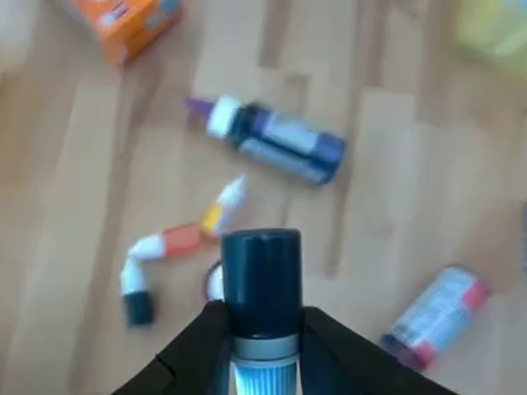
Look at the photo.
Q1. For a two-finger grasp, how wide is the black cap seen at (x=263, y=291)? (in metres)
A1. 0.017

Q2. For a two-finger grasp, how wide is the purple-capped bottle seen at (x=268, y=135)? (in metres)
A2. 0.034

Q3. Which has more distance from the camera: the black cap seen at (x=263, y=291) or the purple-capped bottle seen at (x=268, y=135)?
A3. purple-capped bottle

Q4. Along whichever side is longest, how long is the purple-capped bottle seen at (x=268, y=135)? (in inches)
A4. 4.7

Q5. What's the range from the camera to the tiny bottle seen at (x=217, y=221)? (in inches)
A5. 12.1

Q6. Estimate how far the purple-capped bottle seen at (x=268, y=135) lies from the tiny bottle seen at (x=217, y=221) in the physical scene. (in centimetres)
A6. 6.9

